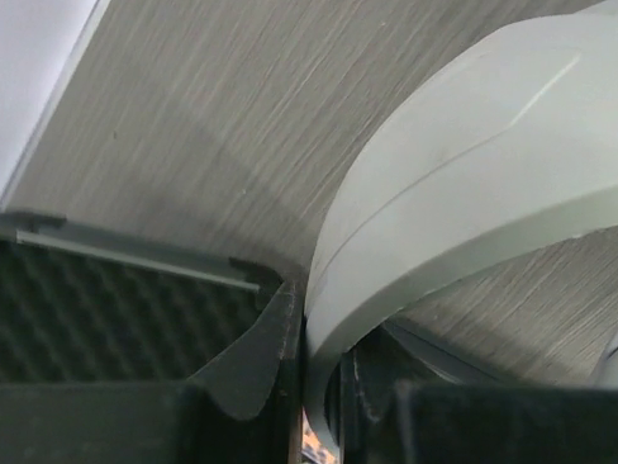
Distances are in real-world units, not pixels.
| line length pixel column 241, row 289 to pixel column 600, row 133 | 34 centimetres |
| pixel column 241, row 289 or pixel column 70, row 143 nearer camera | Pixel column 241, row 289 |
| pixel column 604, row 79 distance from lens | 7 centimetres |
